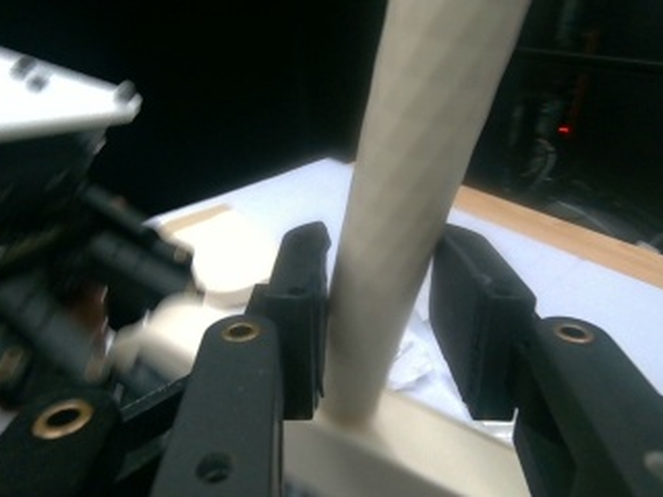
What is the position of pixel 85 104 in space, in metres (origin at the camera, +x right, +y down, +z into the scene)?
(-0.087, -0.051, 0.161)

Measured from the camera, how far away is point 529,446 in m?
0.070

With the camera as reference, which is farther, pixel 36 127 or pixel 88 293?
pixel 88 293

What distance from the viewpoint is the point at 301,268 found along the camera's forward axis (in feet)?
0.289

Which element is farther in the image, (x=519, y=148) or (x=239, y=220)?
(x=519, y=148)

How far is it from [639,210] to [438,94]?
1.914 metres

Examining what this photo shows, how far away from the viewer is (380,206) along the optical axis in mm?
86

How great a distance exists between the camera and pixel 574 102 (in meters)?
1.798

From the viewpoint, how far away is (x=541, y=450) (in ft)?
0.218

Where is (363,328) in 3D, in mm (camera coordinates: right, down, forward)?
(7, 17, 98)

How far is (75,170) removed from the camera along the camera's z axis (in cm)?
17.3

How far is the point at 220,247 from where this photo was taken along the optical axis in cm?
48.0

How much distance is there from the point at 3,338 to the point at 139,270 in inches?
1.96

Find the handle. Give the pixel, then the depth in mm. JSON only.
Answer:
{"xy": [413, 187], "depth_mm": 82}

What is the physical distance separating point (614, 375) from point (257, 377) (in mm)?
49

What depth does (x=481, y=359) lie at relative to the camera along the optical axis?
3.08 inches

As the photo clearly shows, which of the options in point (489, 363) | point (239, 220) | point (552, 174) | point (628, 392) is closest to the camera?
point (628, 392)

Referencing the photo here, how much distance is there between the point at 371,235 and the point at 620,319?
1.175 feet
